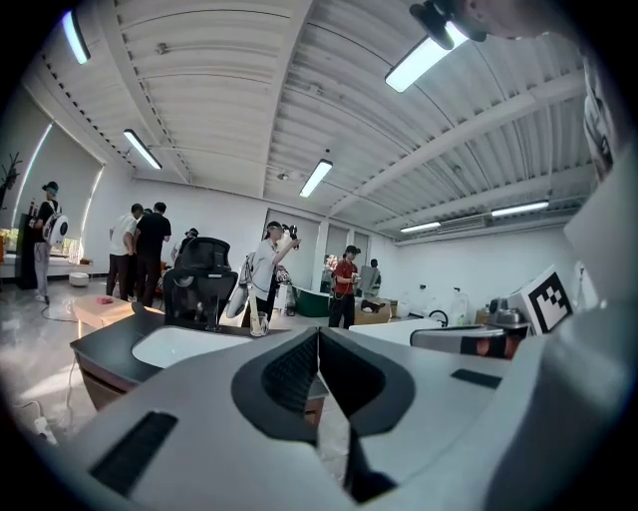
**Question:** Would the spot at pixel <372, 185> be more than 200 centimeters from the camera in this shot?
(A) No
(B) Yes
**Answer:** (B) Yes

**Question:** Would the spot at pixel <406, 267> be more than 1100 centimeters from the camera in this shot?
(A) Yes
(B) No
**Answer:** (B) No

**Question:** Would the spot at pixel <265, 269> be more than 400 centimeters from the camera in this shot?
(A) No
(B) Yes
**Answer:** (A) No

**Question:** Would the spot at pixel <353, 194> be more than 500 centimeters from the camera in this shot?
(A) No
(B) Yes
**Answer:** (A) No

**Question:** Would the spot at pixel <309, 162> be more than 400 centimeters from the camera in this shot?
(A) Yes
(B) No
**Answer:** (B) No

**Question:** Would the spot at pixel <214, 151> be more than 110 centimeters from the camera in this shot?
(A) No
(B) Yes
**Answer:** (B) Yes

